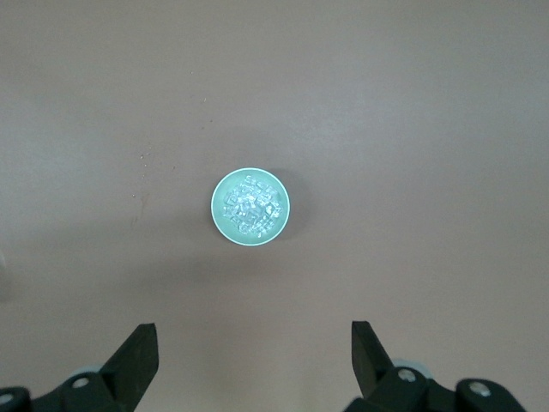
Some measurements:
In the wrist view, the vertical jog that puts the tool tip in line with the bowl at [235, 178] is 6.2 centimetres up.
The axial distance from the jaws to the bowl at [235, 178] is 42.5 centimetres.
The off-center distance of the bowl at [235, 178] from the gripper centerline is 5.6 centimetres to the left.
